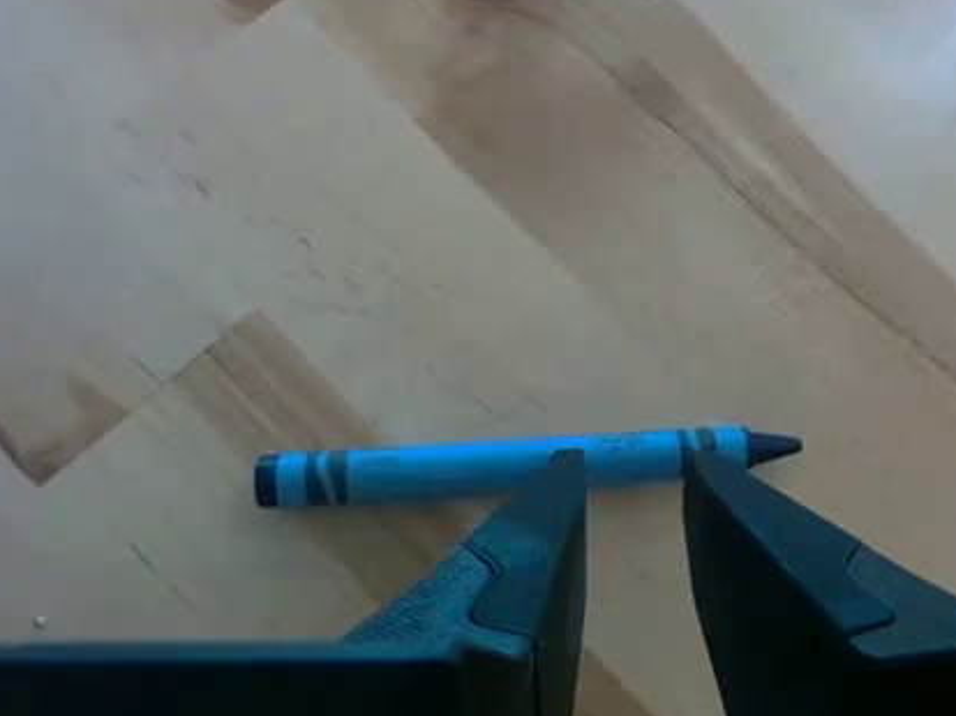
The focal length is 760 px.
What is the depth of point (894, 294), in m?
0.147
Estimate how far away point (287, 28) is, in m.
0.143
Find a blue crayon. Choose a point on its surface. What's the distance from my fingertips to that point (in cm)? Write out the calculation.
Where the fingertips would meet: at (659, 494), depth: about 10.9 cm
Blue crayon: at (458, 470), depth: about 12.3 cm
Forward = object depth - fingertip depth = 12.3 - 10.9 = 1.4 cm
Right of the fingertips: about -3.1 cm
Down from the fingertips: about -0.2 cm
Distance = sqrt(forward^2 + right^2 + down^2) = sqrt(1.4^2 + (-3.1)^2 + (-0.2)^2) = 3.4 cm
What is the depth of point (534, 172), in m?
0.143
